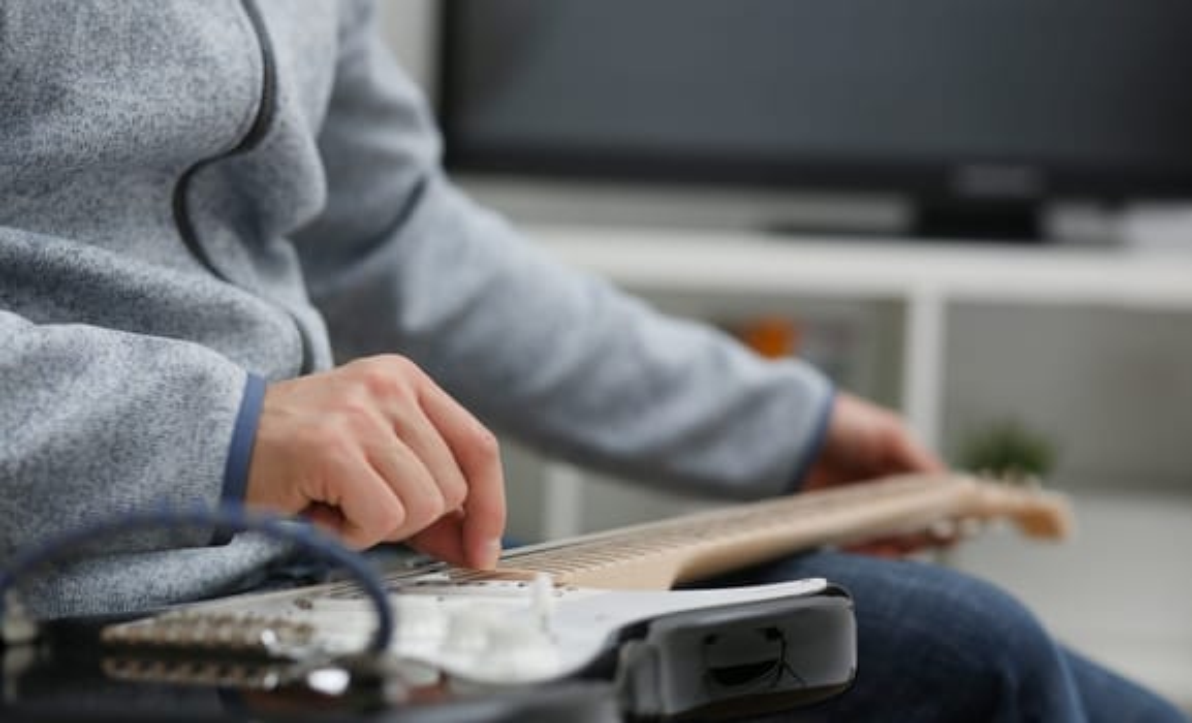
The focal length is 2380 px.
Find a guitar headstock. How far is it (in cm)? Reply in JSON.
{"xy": [1021, 507], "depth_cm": 238.3}
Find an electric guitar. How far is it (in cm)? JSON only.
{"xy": [591, 583], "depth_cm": 151.6}
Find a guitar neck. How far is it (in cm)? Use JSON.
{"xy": [777, 529], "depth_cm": 176.2}
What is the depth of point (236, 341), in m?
1.612
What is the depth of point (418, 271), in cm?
210.9
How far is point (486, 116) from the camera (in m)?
3.471
